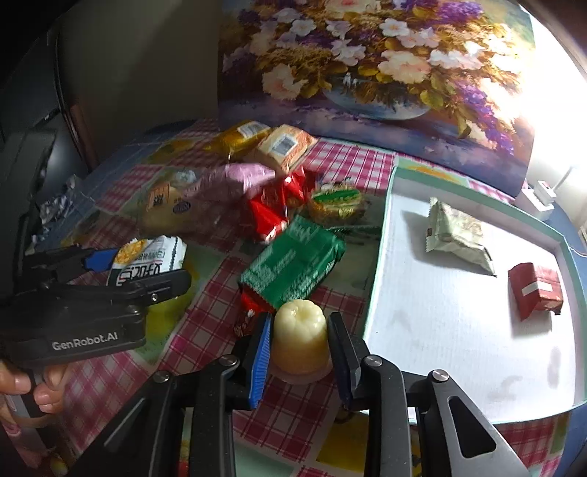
**Question:** The point at <288, 433> is it farther from camera than the point at <190, 393>? Return a boolean.
**Answer:** true

**Question:** Give me the depth of the point at <197, 321>. A rough figure will do.
**Answer:** 16 cm

**Question:** is the point at <473, 283> closer than 8 cm to the camera
Return a boolean.
**Answer:** false

**Question:** Which is more close to camera, the point at <412, 329> or the point at <125, 189>?
**Answer:** the point at <412, 329>

**Question:** Calculate the distance from the point at <190, 393> to the point at <125, 189>. A rough figure will do.
**Answer:** 41 cm

